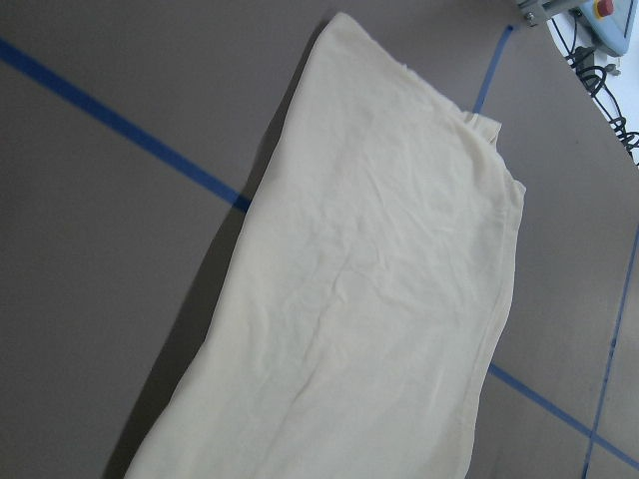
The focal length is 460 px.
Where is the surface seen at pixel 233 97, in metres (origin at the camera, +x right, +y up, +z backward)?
(-0.059, 0.099, -0.316)

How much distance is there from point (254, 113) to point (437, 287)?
22.7cm

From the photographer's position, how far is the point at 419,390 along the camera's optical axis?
16.27 inches

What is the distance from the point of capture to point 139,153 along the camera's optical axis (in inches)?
11.02

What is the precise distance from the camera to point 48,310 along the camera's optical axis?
25.1cm

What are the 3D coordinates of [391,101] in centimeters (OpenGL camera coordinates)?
(6.2, 12.2, -40.2)

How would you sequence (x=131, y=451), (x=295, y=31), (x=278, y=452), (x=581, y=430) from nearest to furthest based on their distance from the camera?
(x=131, y=451)
(x=278, y=452)
(x=295, y=31)
(x=581, y=430)

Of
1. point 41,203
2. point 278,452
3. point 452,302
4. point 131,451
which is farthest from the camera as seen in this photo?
point 452,302

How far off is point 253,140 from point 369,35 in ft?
0.494

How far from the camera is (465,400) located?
448mm

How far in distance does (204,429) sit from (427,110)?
32.5 cm

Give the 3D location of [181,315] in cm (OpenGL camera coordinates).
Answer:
(-8.7, -4.6, -29.2)

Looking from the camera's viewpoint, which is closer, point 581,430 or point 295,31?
point 295,31

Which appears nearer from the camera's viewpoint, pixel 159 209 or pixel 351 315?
pixel 159 209

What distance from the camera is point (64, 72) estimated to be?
0.258 m

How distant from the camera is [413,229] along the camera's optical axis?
16.18 inches

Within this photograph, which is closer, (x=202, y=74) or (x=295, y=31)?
(x=202, y=74)

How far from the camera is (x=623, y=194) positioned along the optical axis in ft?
2.179

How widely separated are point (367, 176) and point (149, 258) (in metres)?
0.187

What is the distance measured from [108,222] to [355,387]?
0.724ft

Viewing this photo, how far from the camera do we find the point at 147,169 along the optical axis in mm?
282

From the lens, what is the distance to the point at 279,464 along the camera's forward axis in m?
0.324

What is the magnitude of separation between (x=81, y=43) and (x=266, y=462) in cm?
28.7
